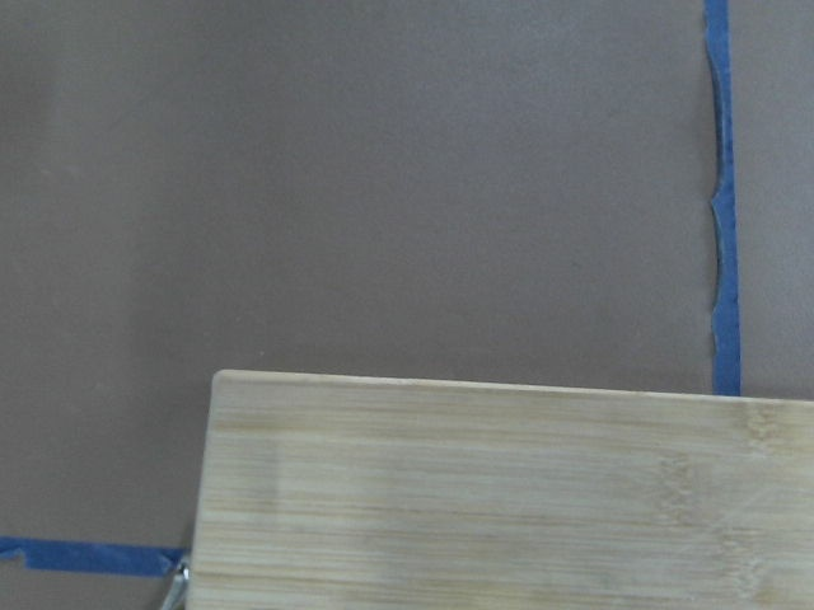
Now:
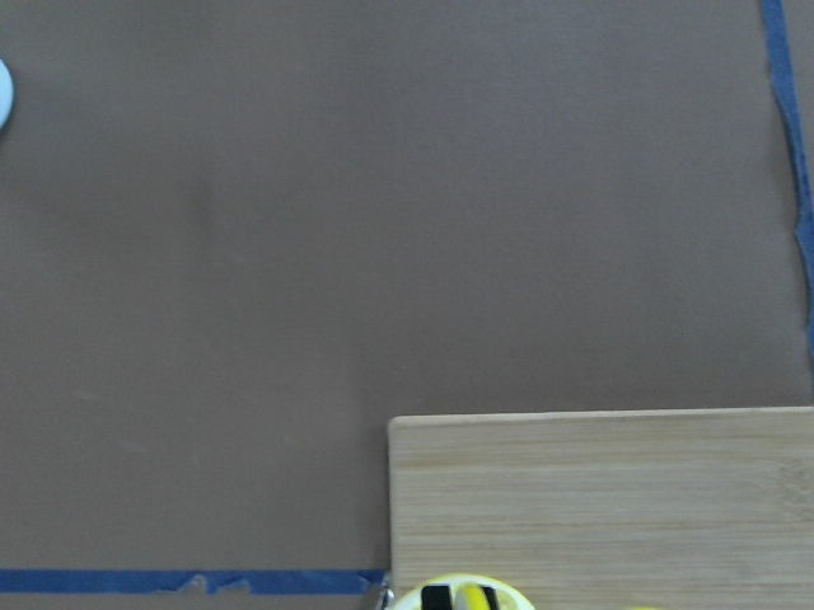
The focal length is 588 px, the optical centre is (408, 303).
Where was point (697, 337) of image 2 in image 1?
[588, 308]
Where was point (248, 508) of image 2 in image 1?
[38, 464]
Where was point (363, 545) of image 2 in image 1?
[170, 519]
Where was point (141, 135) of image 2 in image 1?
out of view
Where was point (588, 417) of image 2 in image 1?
[447, 386]
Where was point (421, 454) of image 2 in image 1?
[246, 413]
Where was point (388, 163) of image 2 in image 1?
[259, 73]
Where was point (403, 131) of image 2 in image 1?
[282, 39]
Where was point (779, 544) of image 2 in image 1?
[650, 552]
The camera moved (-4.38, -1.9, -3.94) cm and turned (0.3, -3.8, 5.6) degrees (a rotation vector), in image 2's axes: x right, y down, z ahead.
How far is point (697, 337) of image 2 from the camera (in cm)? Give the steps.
In image 1: (588, 308)
Lens distortion: small
Without the rotation = (588, 308) rotated by (-0.3, 3.8, -5.6) degrees = (631, 291)
Shift in x = 631 - 697 = -66 px
Pixels from centre = 631 - 408 = 223 px
Depth = (focal length * move right - pixels from centre * move ahead) / shift = (588 * (-4.38) - 223 * (-3.94)) / (-66) = (-2575.44 - (-878.62)) / (-66) = -1696.82 / (-66) = 25.7 cm
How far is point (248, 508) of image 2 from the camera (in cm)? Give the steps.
In image 1: (38, 464)
Lens distortion: small
Without the rotation = (38, 464) rotated by (-0.3, 3.8, -5.6) degrees = (106, 494)
Shift in x = 106 - 248 = -142 px
Pixels from centre = 106 - 408 = -302 px
Depth = (focal length * move right - pixels from centre * move ahead) / shift = (588 * (-4.38) - (-302) * (-3.94)) / (-142) = (-2575.44 - 1189.88) / (-142) = -3765.32 / (-142) = 26.5 cm
